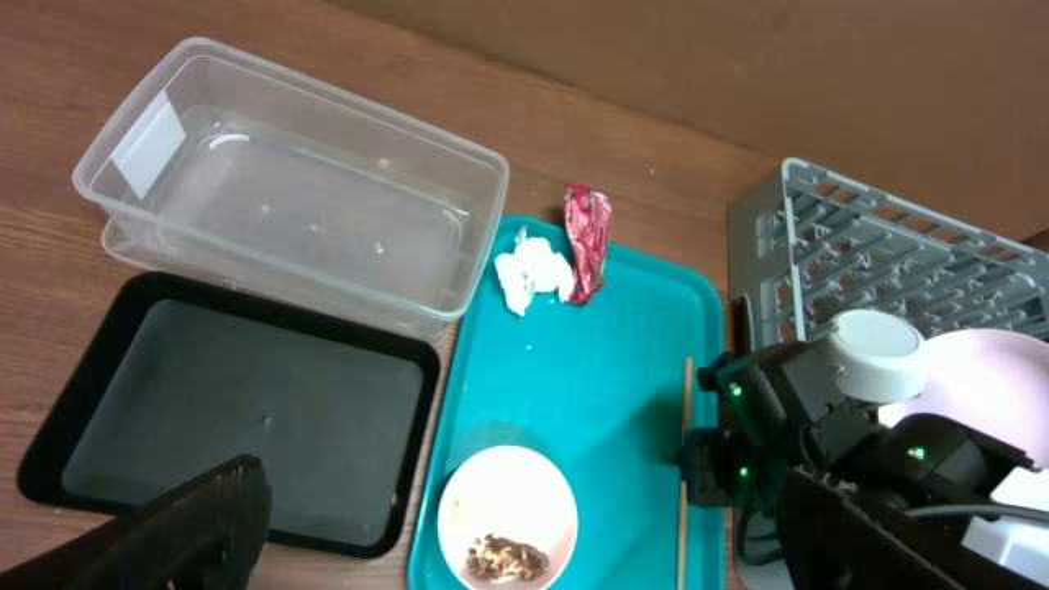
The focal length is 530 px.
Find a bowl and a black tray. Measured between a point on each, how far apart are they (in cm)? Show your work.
Bowl: pixel (508, 499), depth ~ 48.1 cm
Black tray: pixel (220, 374), depth ~ 45.9 cm
Gap across the image ~ 27.5 cm
Depth gap = 48.1 - 45.9 = 2.2 cm
Straight-line distance = sqrt(gap across the image**2 + depth gap**2) = sqrt(27.5**2 + 2.2**2) = 27.6 cm
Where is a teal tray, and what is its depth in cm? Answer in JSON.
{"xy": [566, 377], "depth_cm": 56.0}
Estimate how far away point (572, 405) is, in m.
0.551
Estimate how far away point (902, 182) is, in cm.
82.3
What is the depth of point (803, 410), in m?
0.356
